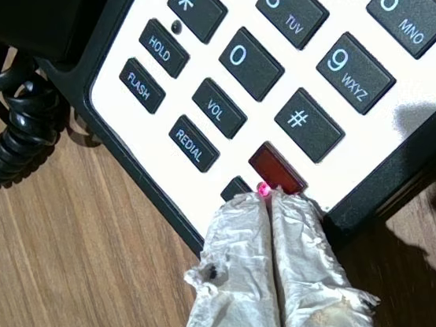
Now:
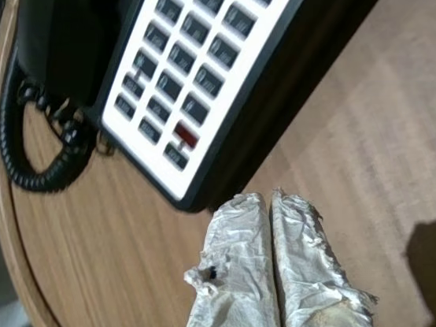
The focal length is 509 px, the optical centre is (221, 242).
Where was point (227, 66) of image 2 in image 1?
[412, 54]
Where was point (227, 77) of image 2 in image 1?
[406, 79]
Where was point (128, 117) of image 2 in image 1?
[148, 104]
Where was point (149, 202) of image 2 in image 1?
[159, 237]
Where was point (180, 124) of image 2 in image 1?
[266, 152]
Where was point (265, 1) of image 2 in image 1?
out of view
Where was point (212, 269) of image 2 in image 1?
on the gripper
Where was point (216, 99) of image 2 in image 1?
[366, 121]
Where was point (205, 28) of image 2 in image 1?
out of view
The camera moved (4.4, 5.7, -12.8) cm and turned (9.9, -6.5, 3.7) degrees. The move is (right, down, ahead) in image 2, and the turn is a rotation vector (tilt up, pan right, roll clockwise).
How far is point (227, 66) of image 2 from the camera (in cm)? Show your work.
Match in image 1: (412, 54)
Lens distortion: small
Corrected for the turn = (412, 54) rotated by (-9.9, 6.5, -3.7) degrees = (460, 129)
Parallax in x = 460 − 227 = 233 px
Pixels from centre = 460 − 221 = 239 px
Depth = (focal length × move right − pixels from centre × move ahead) ÷ parallax = (509 × 4.4 − 239 × (-12.8)) ÷ 233 = (2239.6 − (-3059.2)) ÷ 233 = 5298.8 ÷ 233 = 22.7 cm
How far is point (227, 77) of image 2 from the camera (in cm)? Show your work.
Match in image 1: (406, 79)
Lens distortion: small
Corrected for the turn = (406, 79) rotated by (-9.9, 6.5, -3.7) degrees = (457, 153)
Parallax in x = 457 − 227 = 230 px
Pixels from centre = 457 − 221 = 236 px
Depth = (focal length × move right − pixels from centre × move ahead) ÷ parallax = (509 × 4.4 − 236 × (-12.8)) ÷ 230 = (2239.6 − (-3020.8)) ÷ 230 = 5260.4 ÷ 230 = 22.9 cm
